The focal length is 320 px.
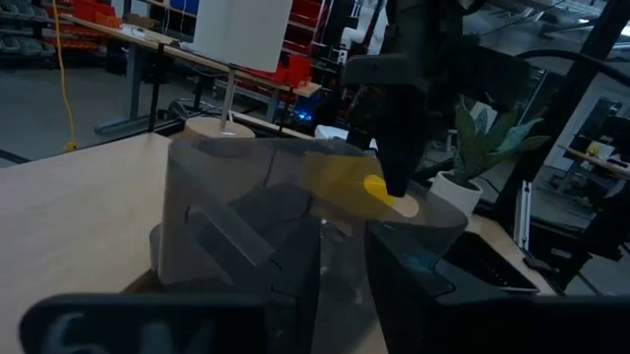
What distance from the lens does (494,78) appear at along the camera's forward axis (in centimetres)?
24.3

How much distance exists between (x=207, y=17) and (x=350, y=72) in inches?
17.40

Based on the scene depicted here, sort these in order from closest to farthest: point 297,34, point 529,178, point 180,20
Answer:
point 529,178
point 297,34
point 180,20

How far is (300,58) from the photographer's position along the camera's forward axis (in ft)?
7.415

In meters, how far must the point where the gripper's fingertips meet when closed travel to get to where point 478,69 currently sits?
0.210

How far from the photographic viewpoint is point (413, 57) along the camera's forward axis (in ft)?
0.832

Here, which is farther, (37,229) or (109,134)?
(109,134)

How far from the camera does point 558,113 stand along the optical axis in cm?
65.2

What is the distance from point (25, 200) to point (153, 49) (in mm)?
2921

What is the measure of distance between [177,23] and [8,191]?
407.9 centimetres

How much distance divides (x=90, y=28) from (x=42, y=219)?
9.588 ft

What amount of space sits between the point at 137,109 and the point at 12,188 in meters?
2.992

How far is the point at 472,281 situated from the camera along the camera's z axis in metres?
0.065

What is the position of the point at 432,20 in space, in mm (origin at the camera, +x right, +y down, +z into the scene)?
(91, -127, 251)

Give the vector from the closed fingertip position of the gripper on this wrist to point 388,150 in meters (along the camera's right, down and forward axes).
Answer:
(0.050, -0.044, 0.161)

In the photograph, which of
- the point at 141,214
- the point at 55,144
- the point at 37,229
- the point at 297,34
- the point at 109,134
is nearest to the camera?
the point at 37,229

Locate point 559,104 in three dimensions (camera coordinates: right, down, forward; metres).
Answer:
(0.498, -0.157, 0.649)

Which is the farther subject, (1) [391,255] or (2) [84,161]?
(2) [84,161]

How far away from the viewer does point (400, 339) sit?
0.077 metres

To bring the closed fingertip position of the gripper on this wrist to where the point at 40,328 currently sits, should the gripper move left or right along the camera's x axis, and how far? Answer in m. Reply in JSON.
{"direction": "left", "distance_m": 0.040}

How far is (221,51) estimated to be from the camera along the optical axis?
0.547 metres

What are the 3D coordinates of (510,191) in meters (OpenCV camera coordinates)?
(0.446, 0.024, 0.732)

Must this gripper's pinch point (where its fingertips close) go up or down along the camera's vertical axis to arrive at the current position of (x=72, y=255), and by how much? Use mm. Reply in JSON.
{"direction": "down", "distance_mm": 42}

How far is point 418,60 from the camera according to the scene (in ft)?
0.831

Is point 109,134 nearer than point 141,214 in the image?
No

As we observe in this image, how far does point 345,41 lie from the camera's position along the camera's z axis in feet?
9.573

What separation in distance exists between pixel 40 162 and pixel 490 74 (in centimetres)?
46.5
